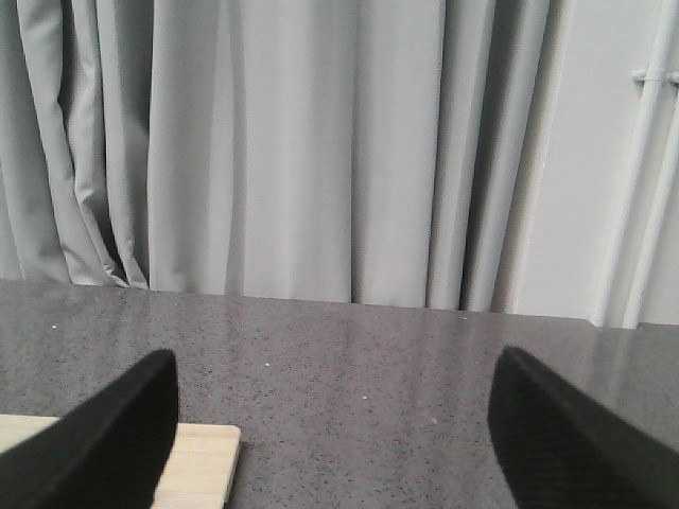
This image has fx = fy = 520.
Calculate the distance from pixel (418, 95) to pixel (621, 135). (in inches) Tell me briefly.
Around 11.0 inches.
Report the point-to-point distance between pixel (584, 171) and pixel (325, 214). (in inches) Tell me briefly.
Roughly 14.2 inches in a straight line.
depth of pixel (418, 95)
(in inches) Tell me briefly.
The depth is 26.9 inches.
Give me the depth of pixel (325, 214). (in inches) Tell me briefly.
Maybe 28.7 inches.
From where the camera is, is pixel (224, 281) the more distant one compared to pixel (34, 62)? Return a boolean.
true
I want to know how far pixel (621, 135) is from the camera. (in inches) Tell me briefly.
Close to 27.7 inches.
Please determine how far apart pixel (224, 281) and pixel (34, 62) are. (in inches) Tell me briefly.
Around 14.5 inches.
Give me the range from the camera to pixel (495, 97). (in inches) Tell me briefly.
Roughly 27.8 inches.
